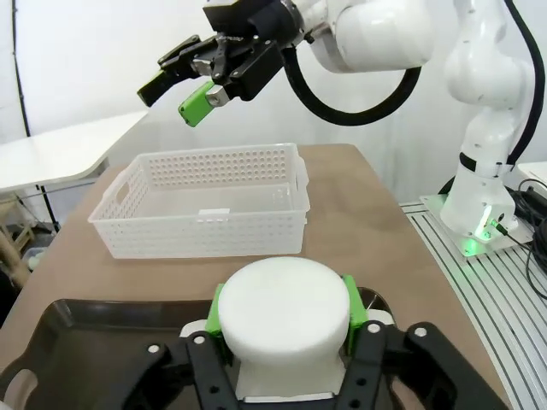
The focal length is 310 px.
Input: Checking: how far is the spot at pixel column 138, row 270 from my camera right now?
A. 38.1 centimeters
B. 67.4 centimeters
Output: A. 38.1 centimeters
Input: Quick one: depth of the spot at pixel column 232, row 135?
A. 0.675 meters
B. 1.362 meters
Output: B. 1.362 meters
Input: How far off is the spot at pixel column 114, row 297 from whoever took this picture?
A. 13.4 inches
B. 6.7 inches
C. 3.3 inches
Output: A. 13.4 inches
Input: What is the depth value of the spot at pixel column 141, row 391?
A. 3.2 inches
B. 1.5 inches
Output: A. 3.2 inches
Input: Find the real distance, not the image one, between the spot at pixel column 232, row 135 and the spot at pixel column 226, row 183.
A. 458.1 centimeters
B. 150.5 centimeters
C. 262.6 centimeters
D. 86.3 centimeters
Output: D. 86.3 centimeters
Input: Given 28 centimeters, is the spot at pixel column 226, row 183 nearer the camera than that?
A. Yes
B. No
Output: B. No
